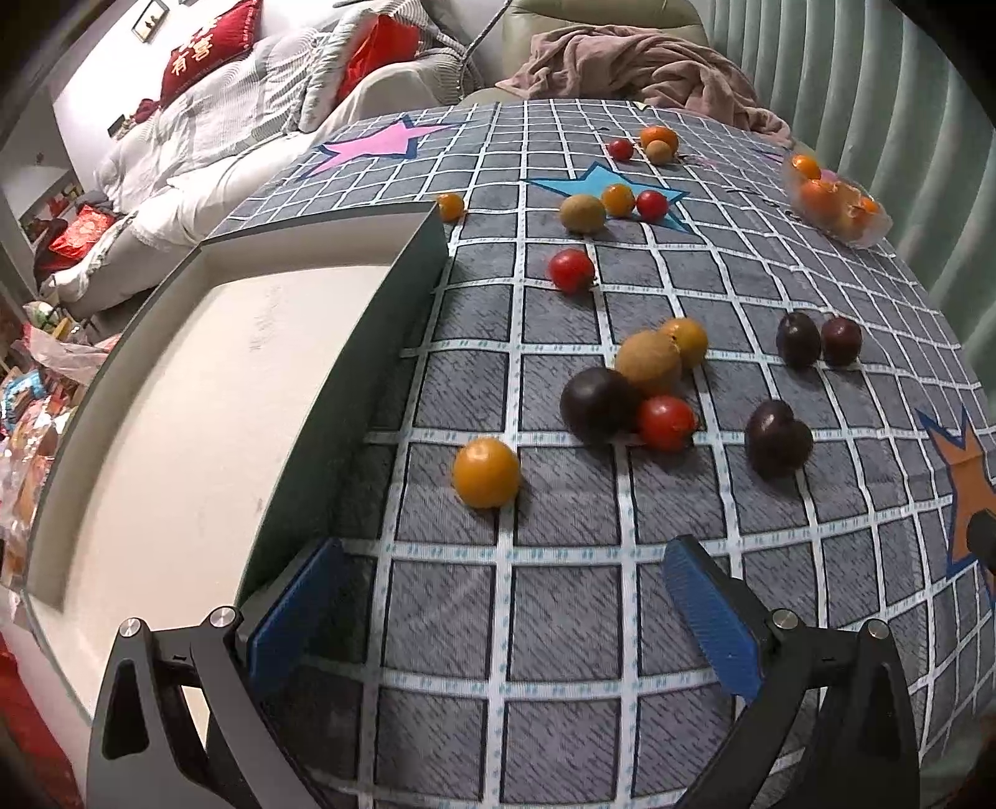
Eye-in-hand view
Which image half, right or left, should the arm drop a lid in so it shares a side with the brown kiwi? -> right
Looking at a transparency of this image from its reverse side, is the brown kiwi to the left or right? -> left
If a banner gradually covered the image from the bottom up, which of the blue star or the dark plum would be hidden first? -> the dark plum
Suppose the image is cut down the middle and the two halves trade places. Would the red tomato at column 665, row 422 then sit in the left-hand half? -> yes
